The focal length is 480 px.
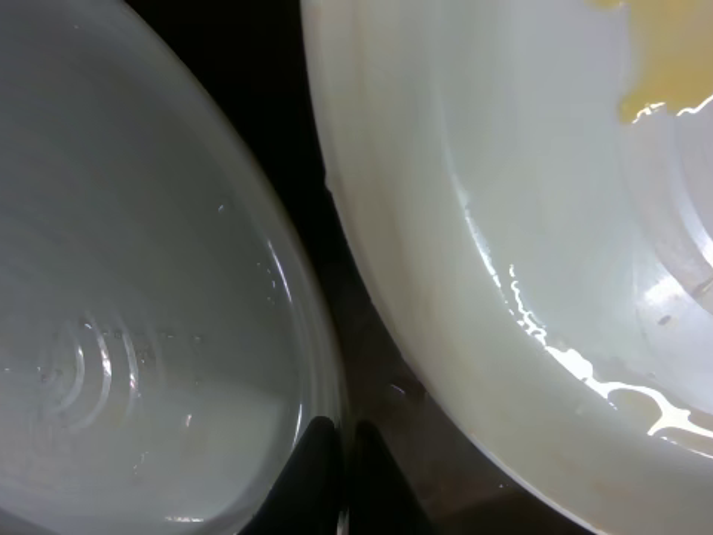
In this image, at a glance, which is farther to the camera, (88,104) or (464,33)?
(88,104)

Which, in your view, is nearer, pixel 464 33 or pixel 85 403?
pixel 464 33

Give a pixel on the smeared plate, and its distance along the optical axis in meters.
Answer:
(539, 223), 0.077 meters

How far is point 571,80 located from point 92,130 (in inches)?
3.33

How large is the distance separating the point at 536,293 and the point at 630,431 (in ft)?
0.105

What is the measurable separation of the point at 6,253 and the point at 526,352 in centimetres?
11.2

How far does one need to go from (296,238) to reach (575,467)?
6.3cm

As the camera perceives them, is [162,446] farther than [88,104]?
Yes

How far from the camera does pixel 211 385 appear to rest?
0.111m

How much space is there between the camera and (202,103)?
0.086m

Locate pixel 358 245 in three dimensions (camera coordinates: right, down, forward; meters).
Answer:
(0.000, -0.004, 0.090)

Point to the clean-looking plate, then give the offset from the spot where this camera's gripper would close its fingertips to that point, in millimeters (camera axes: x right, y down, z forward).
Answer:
[64,297], offset (-64, -27, 13)

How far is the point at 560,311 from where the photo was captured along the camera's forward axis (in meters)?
0.083

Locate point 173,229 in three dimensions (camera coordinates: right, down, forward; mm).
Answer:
(-38, -8, 97)

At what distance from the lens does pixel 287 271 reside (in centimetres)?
9.6

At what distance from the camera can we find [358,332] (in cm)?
10.0

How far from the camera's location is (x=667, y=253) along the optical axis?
0.259 feet

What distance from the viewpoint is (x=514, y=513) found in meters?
0.113

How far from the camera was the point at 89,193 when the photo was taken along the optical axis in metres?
0.097
